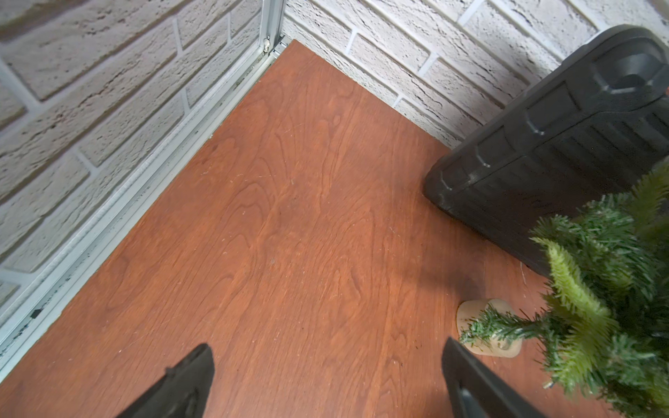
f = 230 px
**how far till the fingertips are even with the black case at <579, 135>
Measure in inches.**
8.0 inches

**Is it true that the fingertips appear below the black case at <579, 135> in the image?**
yes

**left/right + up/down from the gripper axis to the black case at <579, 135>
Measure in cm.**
right: 27.4 centimeters, up: 4.6 centimeters

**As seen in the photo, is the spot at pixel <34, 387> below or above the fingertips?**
below

